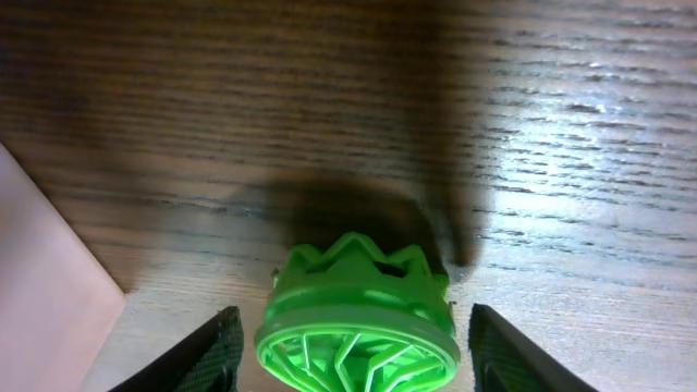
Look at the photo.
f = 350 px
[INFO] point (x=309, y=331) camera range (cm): 8
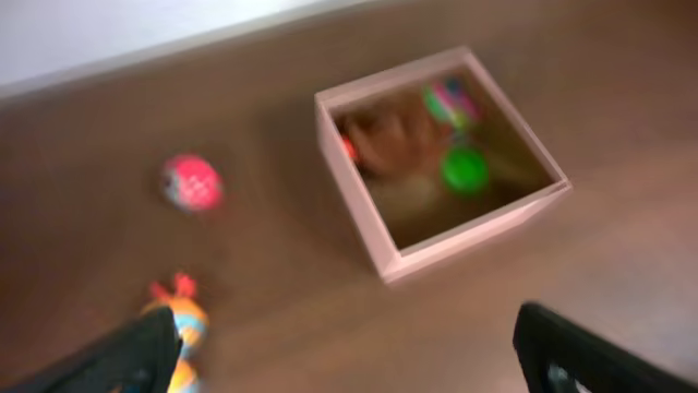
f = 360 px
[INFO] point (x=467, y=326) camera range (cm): 38
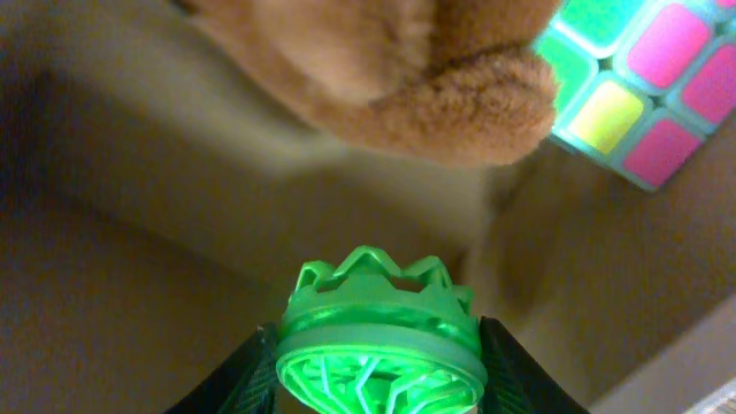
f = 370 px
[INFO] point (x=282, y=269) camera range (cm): 18
